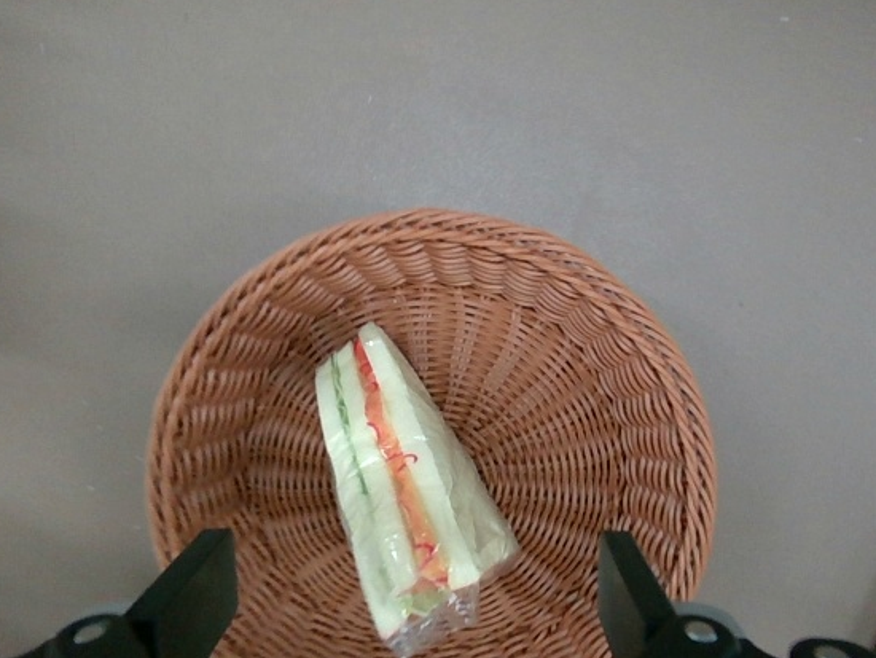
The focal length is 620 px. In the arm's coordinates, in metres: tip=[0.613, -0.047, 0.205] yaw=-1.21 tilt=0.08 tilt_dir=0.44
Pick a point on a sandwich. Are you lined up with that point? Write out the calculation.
Sandwich: pixel (402, 502)
Spot straight below the gripper: (441, 433)
Error right in the image: about -0.016 m
Error up in the image: about -0.024 m
Image right, in the arm's axes = (cos(yaw), sin(yaw)) = (cos(-1.21), sin(-1.21)) = (0.353, -0.936)
Image up, in the arm's axes = (-sin(yaw), cos(yaw)) = (0.936, 0.353)
Move = error right * image right + error up * image up = -0.016 * (0.353, -0.936) + (-0.024) * (0.936, 0.353) = (-0.028, 0.007) m
Target = tip + move = (0.613, -0.047) + (-0.028, 0.007) = (0.585, -0.040) m
Length of the move = sqrt((-0.028)^2 + 0.007^2) = 0.029 m
Lined up (within 0.02 m)? 0.029 >= 0.02, so no
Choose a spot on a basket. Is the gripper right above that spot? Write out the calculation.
Basket: pixel (591, 367)
Spot straight below the gripper: (441, 433)
Error right in the image: about 0.081 m
Error up in the image: about 0.022 m
Image right, in the arm's axes = (cos(yaw), sin(yaw)) = (cos(-1.21), sin(-1.21)) = (0.353, -0.936)
Image up, in the arm's axes = (-sin(yaw), cos(yaw)) = (0.936, 0.353)
Move = error right * image right + error up * image up = 0.081 * (0.353, -0.936) + 0.022 * (0.936, 0.353) = (0.049, -0.068) m
Target = tip + move = (0.613, -0.047) + (0.049, -0.068) = (0.662, -0.115) m
Length of the move = sqrt(0.049^2 + (-0.068)^2) = 0.084 m
Lined up (within 0.02 m)? 0.084 >= 0.02, so no
